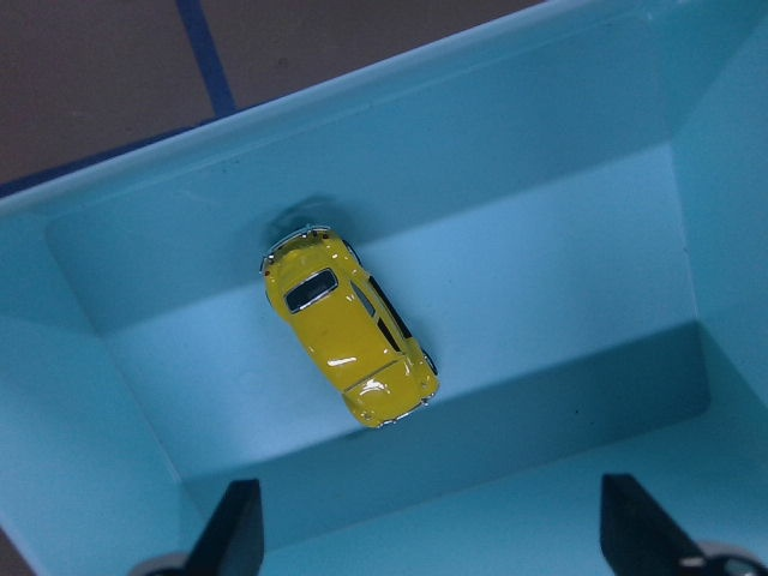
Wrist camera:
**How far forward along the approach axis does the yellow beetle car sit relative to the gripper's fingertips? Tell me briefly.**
8.5 centimetres ahead.

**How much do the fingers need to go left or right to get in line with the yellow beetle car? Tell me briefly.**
Maybe 2.9 centimetres left.

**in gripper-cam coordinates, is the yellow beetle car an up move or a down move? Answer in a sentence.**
The gripper should go up.

